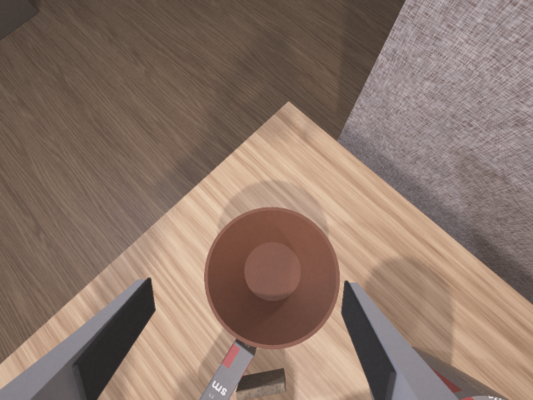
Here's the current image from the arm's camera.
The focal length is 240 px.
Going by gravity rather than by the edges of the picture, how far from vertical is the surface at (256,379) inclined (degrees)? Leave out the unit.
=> 0
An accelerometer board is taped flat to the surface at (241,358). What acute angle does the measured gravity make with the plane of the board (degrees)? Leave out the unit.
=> 90
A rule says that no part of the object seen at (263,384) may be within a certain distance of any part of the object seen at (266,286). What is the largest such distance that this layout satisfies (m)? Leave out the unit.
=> 0.044
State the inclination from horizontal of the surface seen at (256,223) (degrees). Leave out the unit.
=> 56
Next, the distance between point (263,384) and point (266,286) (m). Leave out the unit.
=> 0.097
